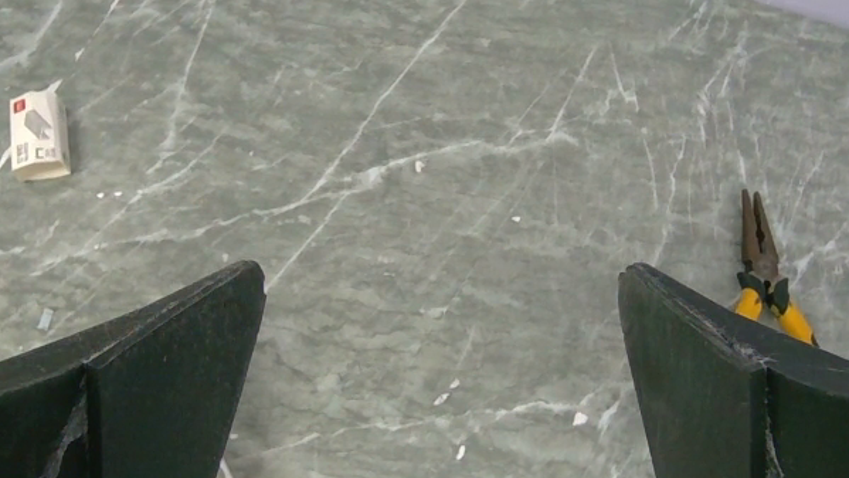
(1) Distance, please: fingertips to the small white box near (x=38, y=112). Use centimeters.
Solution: about 37.1 centimeters
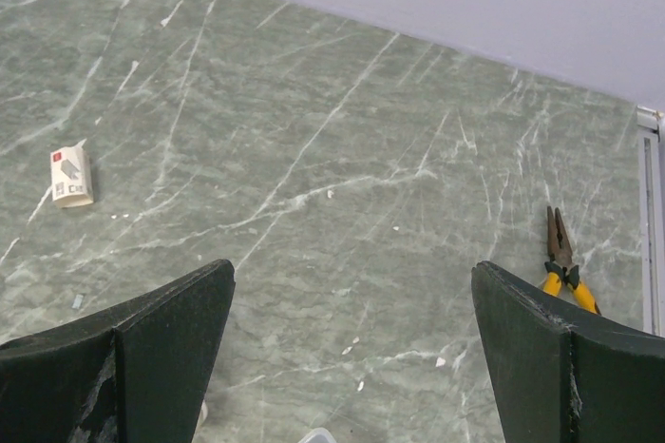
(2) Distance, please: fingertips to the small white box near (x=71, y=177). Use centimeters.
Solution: about 36.2 centimeters
